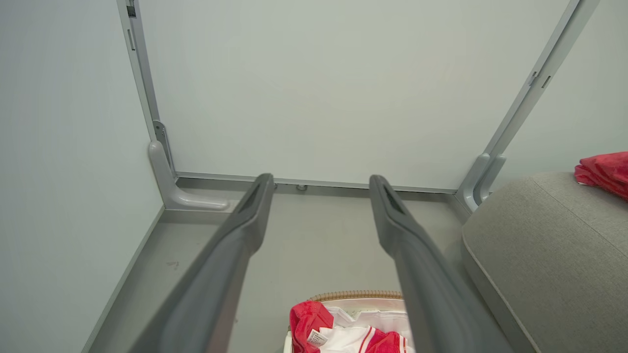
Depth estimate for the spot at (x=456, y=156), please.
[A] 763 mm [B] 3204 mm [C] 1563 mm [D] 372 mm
[A]
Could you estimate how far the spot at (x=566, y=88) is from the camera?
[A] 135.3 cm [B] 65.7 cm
[B]
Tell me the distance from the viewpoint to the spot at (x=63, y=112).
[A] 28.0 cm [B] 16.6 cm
[A]
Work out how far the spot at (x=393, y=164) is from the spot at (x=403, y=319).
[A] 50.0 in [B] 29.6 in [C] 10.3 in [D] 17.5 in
[D]
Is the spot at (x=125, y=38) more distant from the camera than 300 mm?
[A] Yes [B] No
[A]
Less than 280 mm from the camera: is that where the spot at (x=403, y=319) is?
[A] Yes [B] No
[B]
